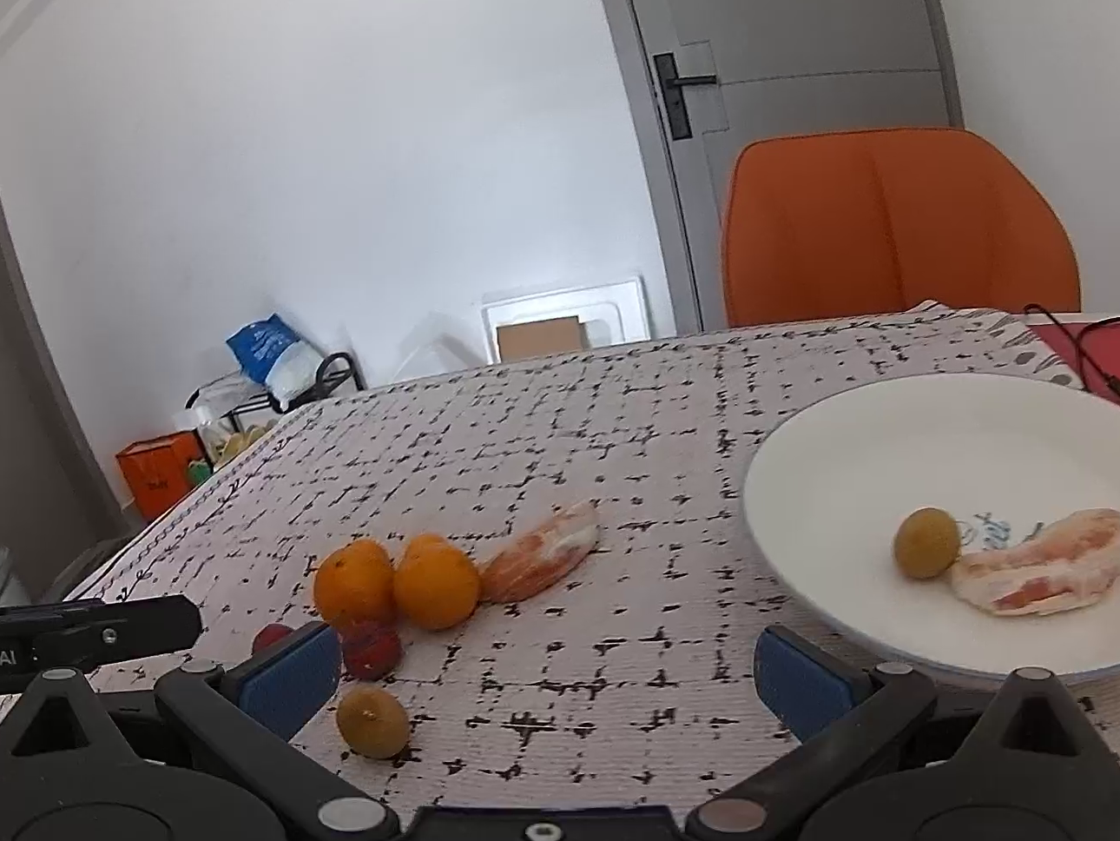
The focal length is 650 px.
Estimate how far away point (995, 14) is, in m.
0.86
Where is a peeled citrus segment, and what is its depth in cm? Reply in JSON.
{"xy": [543, 552], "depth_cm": 28.0}
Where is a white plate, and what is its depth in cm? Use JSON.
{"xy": [855, 456], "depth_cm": 27.3}
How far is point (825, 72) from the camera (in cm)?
128.7
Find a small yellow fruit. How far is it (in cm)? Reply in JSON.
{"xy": [372, 721], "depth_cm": 20.6}
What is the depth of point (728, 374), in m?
0.43
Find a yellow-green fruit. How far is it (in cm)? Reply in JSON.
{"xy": [926, 540], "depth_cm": 20.6}
